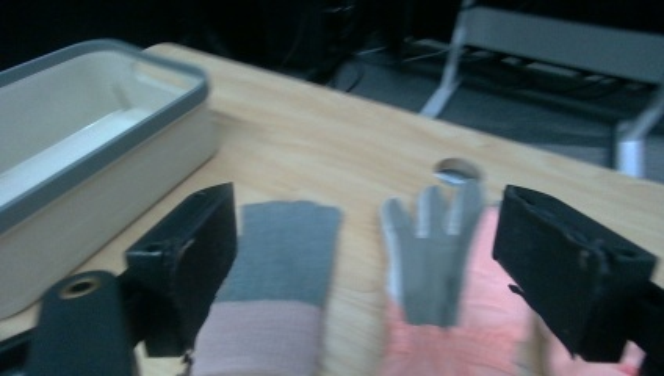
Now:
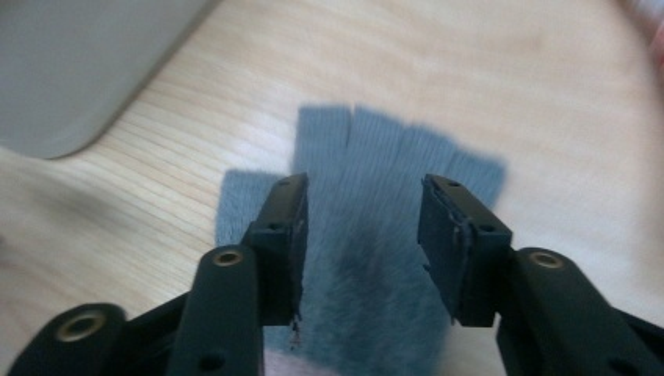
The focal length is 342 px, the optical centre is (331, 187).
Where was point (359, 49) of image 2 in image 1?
hidden
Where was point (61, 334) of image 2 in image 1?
on the gripper
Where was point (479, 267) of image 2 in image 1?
on the gripper
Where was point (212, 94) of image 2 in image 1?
hidden
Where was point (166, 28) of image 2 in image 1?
[101, 236]
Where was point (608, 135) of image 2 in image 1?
[351, 334]
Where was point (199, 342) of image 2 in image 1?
on the gripper
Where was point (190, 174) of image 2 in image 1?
hidden
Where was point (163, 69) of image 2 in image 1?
[93, 259]
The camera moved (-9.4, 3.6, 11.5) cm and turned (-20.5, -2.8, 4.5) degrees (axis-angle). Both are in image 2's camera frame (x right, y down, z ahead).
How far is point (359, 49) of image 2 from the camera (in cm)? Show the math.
In image 1: hidden, so can't triangulate
Estimated depth: about 18.6 cm
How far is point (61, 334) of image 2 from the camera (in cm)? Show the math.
In image 1: it moves with the camera, so can't triangulate
Estimated depth: about 5.2 cm
